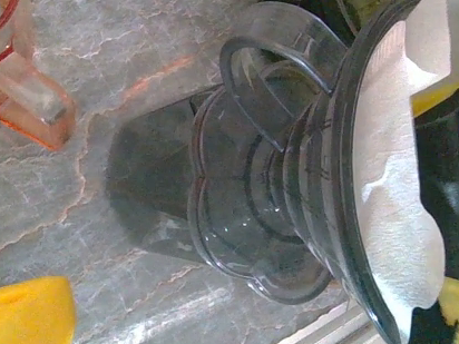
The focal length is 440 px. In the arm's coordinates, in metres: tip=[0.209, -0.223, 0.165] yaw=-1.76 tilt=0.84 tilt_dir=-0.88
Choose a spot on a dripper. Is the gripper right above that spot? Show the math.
Dripper: pixel (257, 192)
Spot straight below the gripper: (61, 245)
Error right in the image ≈ 0.044 m
Error up in the image ≈ 0.025 m
Image right, in the arm's axes = (cos(yaw), sin(yaw)) = (cos(-1.76), sin(-1.76)) = (-0.188, -0.982)
Image up, in the arm's axes = (-sin(yaw), cos(yaw)) = (0.982, -0.188)
Move = error right × image right + error up × image up = 0.044 × (-0.188, -0.982) + 0.025 × (0.982, -0.188) = (0.016, -0.048) m
Goal = tip + move = (0.209, -0.223) + (0.016, -0.048) = (0.225, -0.271) m
Length of the move = √(0.016² + (-0.048)²) = 0.051 m
Lined up (within 0.02 m)? 0.051 ≥ 0.02, so no
